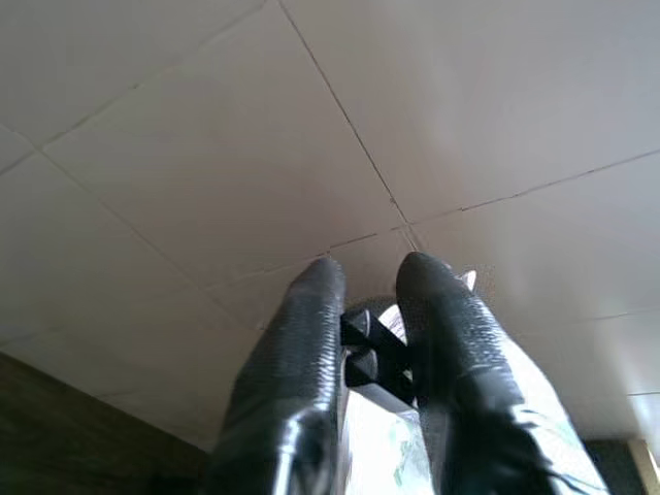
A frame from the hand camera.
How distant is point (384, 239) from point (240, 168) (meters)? 0.146
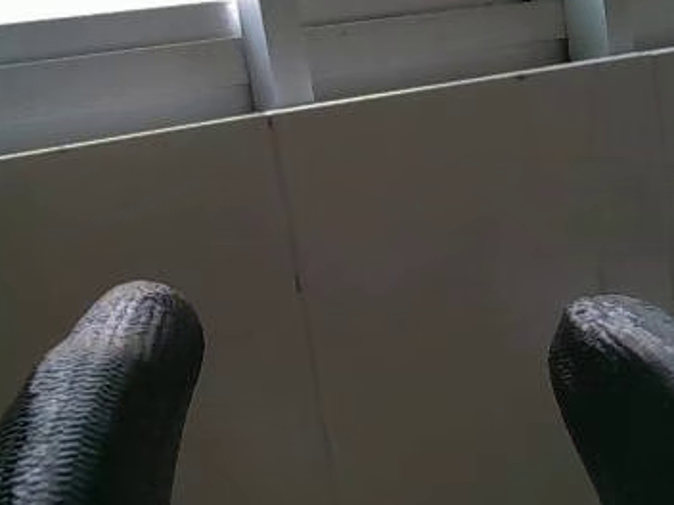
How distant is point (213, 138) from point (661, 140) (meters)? 0.222
